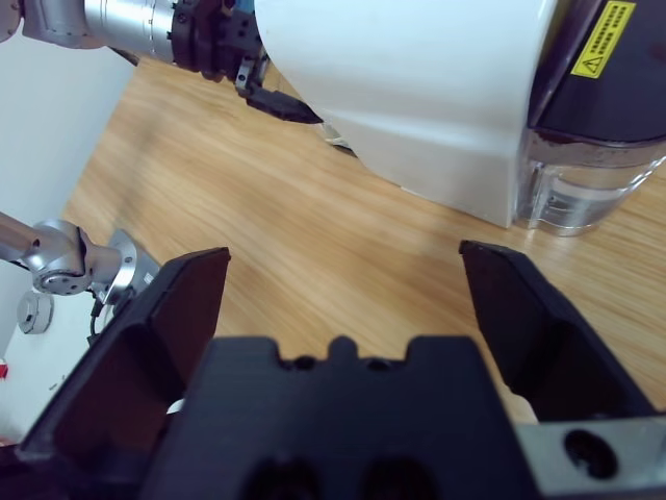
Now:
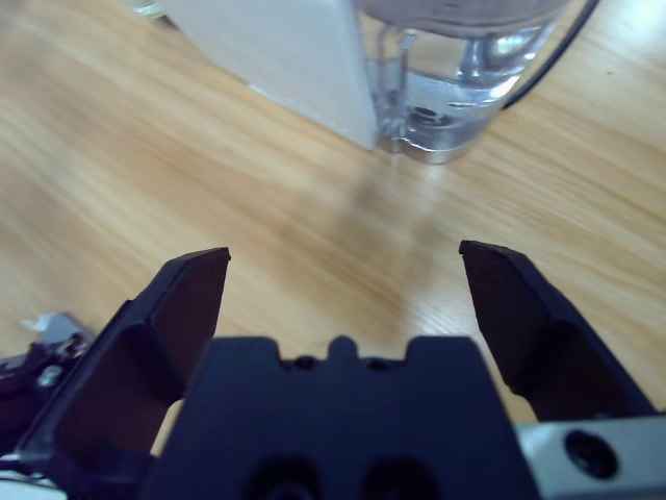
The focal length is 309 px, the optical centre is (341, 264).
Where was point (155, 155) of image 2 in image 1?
[330, 239]
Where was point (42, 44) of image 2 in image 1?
[248, 166]
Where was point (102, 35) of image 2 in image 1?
[292, 160]
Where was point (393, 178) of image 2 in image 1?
[528, 248]
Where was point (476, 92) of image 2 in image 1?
[607, 190]
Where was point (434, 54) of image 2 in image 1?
[576, 175]
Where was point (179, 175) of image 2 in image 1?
[348, 252]
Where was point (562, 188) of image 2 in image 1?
out of view
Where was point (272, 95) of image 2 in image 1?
[419, 192]
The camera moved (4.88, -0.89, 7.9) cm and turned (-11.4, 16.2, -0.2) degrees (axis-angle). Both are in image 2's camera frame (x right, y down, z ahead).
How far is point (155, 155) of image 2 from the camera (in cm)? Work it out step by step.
In image 1: (330, 239)
Lens distortion: small
With the camera's turn undone = (330, 239) rotated by (11.4, -16.2, 0.2) degrees = (237, 172)
Disparity in x = 237 - 155 = 82 px
Pixels from centre = 237 - 341 = -104 px
Depth = (focal length * move right - pixels from centre * move ahead) / disparity = (309 * 4.88 - (-104) * 7.9) / 82 = (1507.92 - (-821.6)) / 82 = 2329.52 / 82 = 28.4 cm
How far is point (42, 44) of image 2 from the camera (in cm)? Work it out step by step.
In image 1: (248, 166)
Lens distortion: too large to triangulate
Estimated depth: about 31.3 cm
